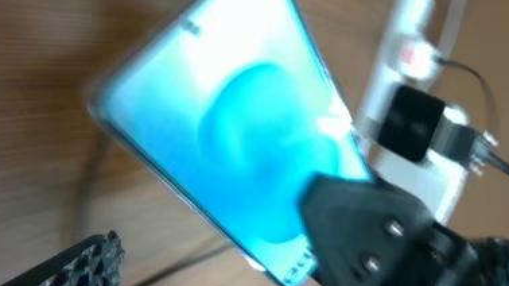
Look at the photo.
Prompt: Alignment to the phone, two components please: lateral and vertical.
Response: Left: 1.1 inches; up: 0.4 inches

